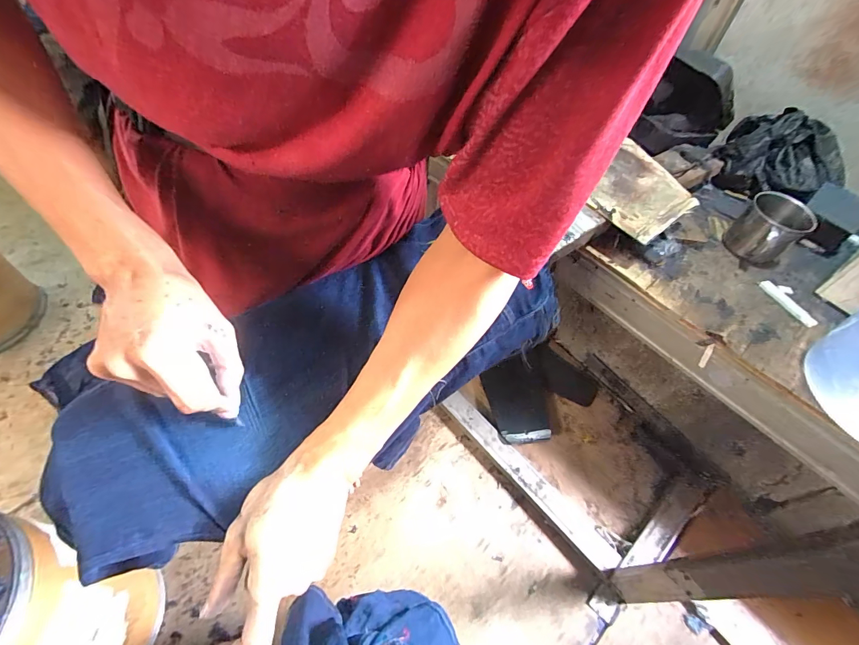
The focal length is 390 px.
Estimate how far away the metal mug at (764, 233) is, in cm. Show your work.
Edges: (798, 200), (739, 259)
Real size ≈ 11.7 cm
Size in pixels = √((798 − 739)² + (259 − 200)²) = 83 px
Distance from the camera = focal length × real size ÷ size in pixels = 390 × 11.7 ÷ 83 = 55.0 cm
